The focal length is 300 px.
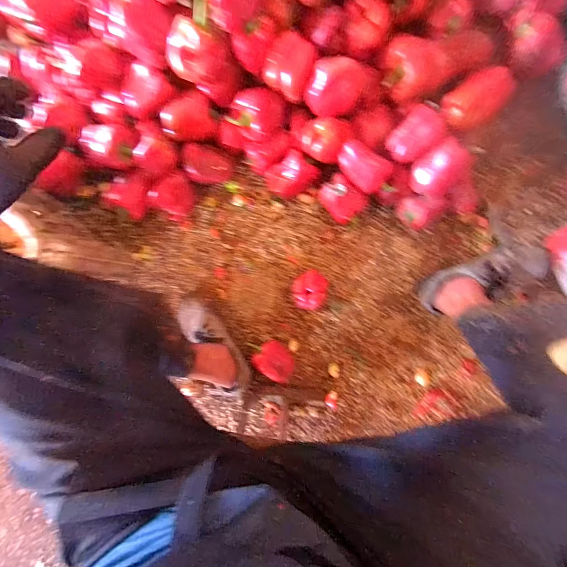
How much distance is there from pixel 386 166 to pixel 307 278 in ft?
0.931

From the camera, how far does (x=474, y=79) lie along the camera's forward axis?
0.599 metres

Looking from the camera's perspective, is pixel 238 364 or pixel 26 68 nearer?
pixel 238 364

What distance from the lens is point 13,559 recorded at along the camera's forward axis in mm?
772

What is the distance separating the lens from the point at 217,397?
73.7 cm

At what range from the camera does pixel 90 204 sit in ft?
2.491

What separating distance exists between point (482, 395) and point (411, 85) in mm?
689

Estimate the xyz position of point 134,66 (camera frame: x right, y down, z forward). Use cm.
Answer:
(-30.9, -44.9, 61.5)

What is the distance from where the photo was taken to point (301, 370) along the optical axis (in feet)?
2.373

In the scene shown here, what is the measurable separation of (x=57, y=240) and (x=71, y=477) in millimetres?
390

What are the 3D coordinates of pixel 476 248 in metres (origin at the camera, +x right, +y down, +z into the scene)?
(0.443, -0.081, 0.683)

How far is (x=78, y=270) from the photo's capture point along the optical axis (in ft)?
1.858

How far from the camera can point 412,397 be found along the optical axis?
2.307 feet

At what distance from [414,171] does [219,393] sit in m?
0.667

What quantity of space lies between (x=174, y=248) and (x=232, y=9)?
1.630 feet

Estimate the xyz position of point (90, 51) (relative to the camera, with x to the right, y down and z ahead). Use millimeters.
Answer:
(-392, -470, 603)

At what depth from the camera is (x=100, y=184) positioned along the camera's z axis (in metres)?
0.734

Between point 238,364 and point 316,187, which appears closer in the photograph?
point 238,364

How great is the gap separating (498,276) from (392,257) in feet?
0.695

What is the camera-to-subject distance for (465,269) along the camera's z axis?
619mm

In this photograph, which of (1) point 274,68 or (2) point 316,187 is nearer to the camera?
(1) point 274,68
